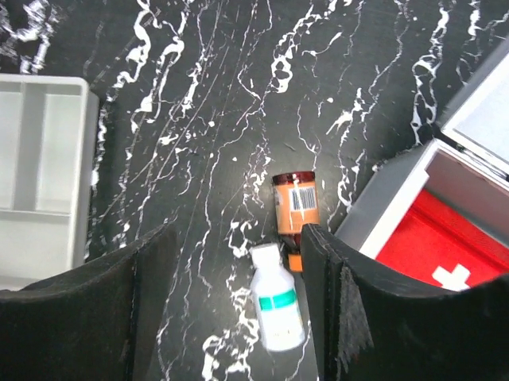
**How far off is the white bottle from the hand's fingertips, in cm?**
About 17.2 cm.

